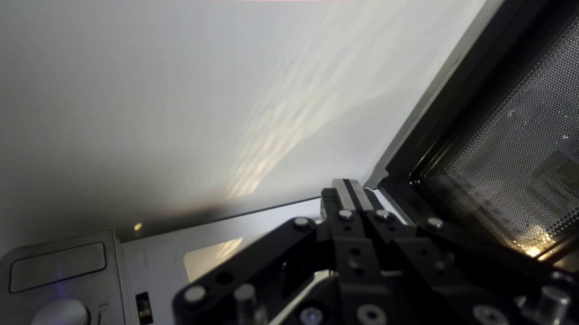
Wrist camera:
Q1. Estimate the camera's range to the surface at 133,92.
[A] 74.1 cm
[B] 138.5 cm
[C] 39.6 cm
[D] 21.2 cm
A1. D

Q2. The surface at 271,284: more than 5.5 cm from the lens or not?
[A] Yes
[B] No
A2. A

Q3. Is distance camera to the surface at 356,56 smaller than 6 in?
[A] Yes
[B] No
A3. B

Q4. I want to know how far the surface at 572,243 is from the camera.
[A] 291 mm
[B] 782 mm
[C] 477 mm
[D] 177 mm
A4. A

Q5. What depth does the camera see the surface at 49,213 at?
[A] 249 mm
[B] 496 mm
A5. A

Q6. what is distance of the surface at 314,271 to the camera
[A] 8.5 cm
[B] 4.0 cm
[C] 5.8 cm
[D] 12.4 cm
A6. D

